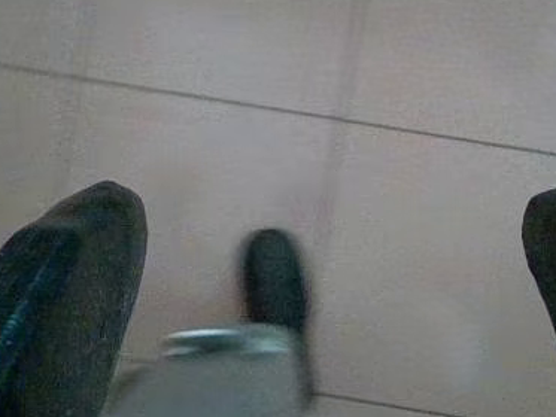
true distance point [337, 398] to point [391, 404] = 0.06 m
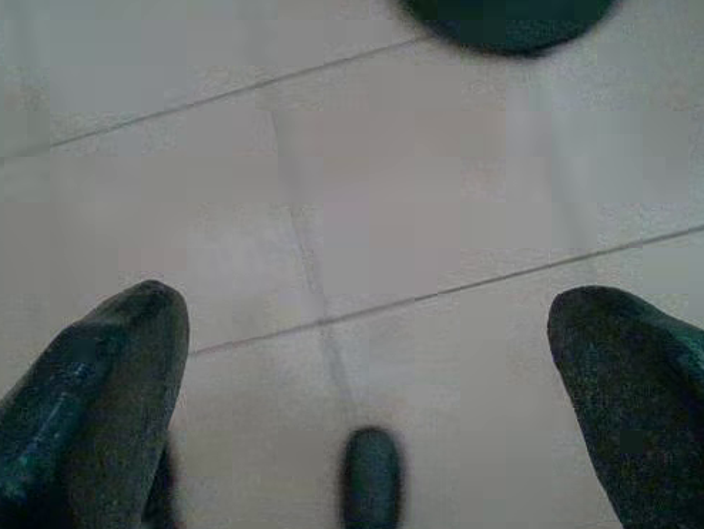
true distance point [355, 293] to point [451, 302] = 0.11 m
